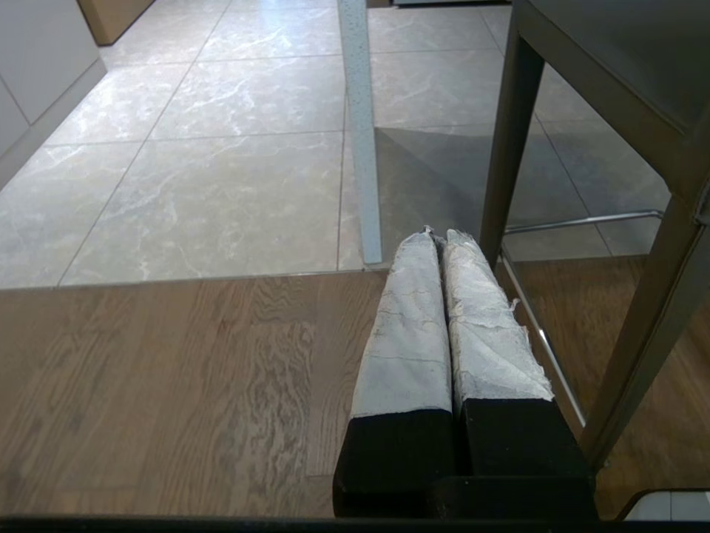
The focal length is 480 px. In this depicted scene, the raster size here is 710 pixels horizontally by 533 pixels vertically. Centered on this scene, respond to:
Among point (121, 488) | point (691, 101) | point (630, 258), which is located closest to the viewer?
point (691, 101)

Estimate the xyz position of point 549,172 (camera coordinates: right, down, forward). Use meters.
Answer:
(0.521, -0.253, 1.249)

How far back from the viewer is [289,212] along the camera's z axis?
119.2 cm

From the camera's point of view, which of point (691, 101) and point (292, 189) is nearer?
point (691, 101)

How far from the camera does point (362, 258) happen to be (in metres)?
1.061

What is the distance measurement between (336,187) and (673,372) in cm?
85.3

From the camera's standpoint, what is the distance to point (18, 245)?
1185mm

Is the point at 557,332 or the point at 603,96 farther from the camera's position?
the point at 557,332

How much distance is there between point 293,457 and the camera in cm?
76.1

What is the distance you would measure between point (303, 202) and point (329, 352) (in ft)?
1.511

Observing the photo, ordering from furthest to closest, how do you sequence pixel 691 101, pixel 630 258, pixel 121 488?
pixel 630 258 → pixel 121 488 → pixel 691 101

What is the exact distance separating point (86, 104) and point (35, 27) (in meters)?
0.247

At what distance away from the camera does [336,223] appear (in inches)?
45.45

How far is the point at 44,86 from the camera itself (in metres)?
1.528

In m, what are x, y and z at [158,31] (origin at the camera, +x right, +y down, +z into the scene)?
(-0.856, -1.030, 2.182)

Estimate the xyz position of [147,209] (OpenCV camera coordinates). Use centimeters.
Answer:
(-51.3, -14.3, 123.8)

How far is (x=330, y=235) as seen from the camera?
1.120 meters

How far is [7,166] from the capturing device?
1.373 metres

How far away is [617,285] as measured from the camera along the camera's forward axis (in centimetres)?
95.2

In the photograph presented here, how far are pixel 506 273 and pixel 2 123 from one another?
1379 millimetres

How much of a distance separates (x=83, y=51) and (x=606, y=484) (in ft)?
6.496

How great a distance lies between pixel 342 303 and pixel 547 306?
0.411m

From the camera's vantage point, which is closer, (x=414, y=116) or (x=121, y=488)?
(x=121, y=488)
